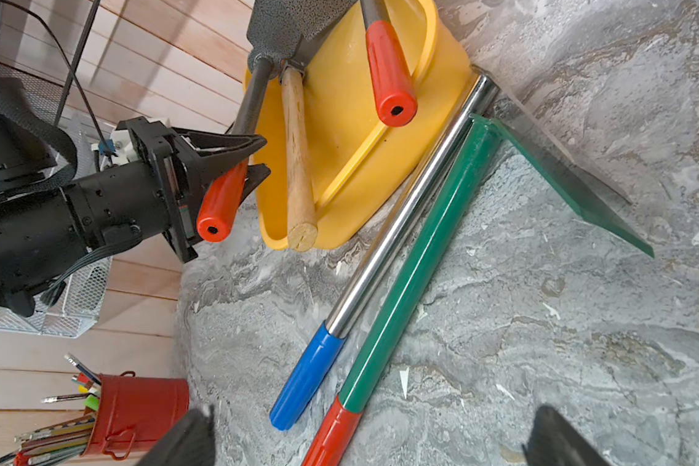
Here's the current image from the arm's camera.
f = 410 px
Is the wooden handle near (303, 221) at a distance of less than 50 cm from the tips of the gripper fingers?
yes
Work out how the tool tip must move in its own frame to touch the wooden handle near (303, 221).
left by 5.4 cm, down by 6.6 cm and forward by 20.7 cm
